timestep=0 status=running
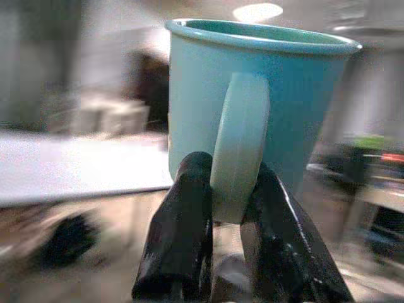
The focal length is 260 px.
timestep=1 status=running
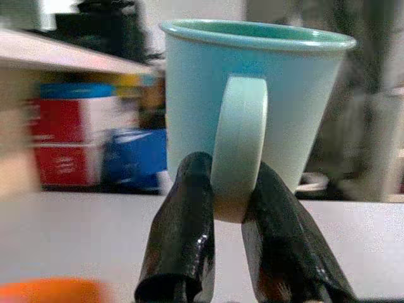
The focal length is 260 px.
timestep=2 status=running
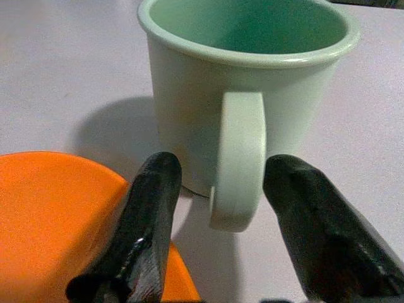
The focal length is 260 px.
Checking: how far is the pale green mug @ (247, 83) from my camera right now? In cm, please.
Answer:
8cm, roughly.
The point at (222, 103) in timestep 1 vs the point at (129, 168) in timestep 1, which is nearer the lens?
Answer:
The point at (222, 103) in timestep 1 is closer.
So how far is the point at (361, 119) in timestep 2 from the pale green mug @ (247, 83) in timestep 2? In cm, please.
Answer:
Close to 15cm.
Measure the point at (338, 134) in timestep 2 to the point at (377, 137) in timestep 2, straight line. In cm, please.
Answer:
About 3cm, straight-line.
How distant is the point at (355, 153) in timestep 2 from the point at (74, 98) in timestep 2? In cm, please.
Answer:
The distance is about 20cm.
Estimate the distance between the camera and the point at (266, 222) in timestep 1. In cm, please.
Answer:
I'd estimate 6cm.
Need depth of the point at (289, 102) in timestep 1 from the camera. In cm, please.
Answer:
Depth: 10cm.
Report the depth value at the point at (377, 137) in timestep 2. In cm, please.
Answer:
It's roughly 18cm from the lens.
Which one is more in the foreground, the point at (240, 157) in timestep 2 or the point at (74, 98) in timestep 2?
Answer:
I'd say the point at (240, 157) in timestep 2.
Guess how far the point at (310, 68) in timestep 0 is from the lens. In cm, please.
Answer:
Estimated at 8cm.
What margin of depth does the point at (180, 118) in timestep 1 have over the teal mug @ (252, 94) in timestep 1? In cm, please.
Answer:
My estimate is 4cm.
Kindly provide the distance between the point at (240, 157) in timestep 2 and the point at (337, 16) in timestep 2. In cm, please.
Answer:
It's about 8cm.
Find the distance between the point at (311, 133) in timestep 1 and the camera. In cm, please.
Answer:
The depth is 12cm.
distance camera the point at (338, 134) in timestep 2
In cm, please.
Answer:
Around 18cm.
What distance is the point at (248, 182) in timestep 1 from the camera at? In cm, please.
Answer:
Approximately 7cm.
